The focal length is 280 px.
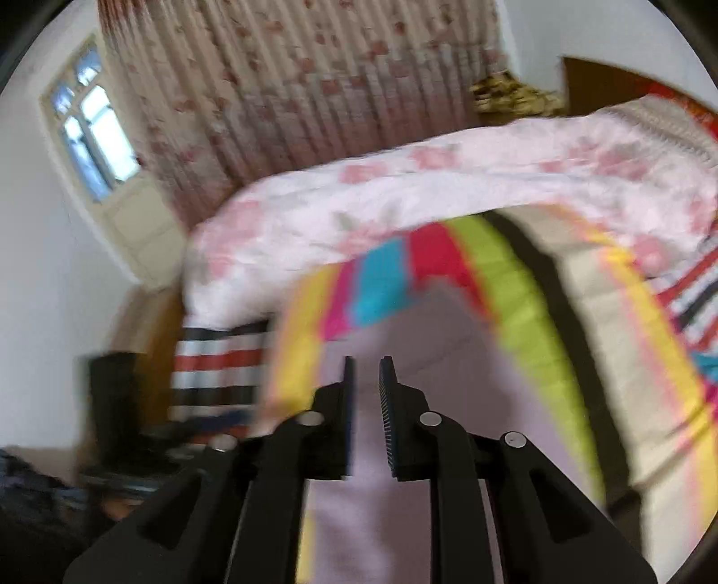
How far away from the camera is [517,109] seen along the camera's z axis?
1065 mm

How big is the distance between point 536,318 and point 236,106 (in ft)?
5.79

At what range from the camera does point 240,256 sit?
61.4cm

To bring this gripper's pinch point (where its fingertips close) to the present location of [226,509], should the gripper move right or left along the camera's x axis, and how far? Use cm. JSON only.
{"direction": "left", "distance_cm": 3.3}

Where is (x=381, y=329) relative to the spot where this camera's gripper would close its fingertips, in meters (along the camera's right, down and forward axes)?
(0.017, -0.010, 0.109)

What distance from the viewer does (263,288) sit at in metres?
0.59

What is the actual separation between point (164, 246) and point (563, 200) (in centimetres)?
230.3

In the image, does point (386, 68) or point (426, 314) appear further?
point (386, 68)

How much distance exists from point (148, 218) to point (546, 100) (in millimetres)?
2714

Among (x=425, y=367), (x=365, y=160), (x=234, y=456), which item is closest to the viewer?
(x=234, y=456)

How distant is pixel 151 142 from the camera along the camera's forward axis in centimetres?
116.3

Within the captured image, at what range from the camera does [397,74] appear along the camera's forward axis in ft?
4.04

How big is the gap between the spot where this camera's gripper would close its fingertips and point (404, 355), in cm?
7.5

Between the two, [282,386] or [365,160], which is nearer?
[282,386]

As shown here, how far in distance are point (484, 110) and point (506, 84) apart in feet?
0.85

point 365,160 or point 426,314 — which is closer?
point 426,314

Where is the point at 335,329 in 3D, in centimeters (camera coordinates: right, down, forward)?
(-2.7, 3.2, 28.7)

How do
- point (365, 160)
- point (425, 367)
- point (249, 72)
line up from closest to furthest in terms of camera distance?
1. point (425, 367)
2. point (365, 160)
3. point (249, 72)

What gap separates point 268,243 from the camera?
596 millimetres

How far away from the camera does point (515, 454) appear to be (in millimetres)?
61

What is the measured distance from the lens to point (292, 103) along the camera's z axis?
1.29m

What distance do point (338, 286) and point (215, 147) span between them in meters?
1.61

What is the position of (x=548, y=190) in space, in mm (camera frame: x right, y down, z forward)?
(373, -214, 429)

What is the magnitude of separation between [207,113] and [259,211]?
123.8 cm

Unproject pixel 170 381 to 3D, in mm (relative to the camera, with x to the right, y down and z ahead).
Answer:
(-436, 191, 503)

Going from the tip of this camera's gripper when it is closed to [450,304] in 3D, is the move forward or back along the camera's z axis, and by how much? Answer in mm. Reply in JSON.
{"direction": "forward", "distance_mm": 96}

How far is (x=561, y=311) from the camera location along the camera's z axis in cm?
19.4
